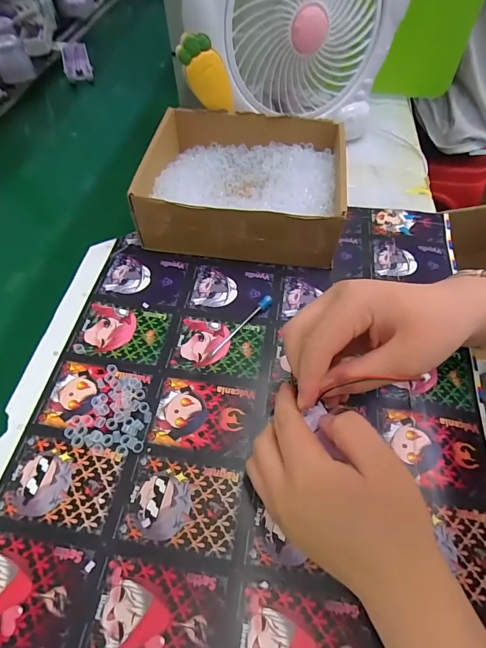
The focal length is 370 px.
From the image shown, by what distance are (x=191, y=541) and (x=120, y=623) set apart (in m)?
0.060

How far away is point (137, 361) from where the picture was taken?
332 millimetres

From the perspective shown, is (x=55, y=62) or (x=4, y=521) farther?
(x=55, y=62)

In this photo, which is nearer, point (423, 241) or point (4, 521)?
point (4, 521)

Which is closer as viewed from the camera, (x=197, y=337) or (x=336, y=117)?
(x=197, y=337)

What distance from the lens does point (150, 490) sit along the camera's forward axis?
27.2 cm

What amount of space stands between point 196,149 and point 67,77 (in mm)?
356

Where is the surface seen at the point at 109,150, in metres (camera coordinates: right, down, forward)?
(-0.203, -0.263, 0.560)

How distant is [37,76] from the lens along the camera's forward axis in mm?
617

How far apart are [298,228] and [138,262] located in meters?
0.172

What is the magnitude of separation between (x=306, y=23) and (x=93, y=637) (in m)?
0.569

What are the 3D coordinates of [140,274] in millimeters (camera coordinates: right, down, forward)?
(-107, -51, 385)

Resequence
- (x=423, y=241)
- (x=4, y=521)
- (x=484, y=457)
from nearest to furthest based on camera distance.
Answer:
1. (x=4, y=521)
2. (x=484, y=457)
3. (x=423, y=241)

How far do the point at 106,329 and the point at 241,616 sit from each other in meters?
0.249

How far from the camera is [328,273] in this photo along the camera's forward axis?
390 millimetres

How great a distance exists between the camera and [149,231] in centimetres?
37.7

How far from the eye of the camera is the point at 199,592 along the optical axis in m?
0.238

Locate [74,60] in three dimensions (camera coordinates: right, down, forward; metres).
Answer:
(-0.292, -0.457, 0.639)

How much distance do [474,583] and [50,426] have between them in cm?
32.2

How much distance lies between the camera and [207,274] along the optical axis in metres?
0.387

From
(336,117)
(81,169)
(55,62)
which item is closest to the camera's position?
(336,117)

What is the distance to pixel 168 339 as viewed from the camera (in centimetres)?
34.5

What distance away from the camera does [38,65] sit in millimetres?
628
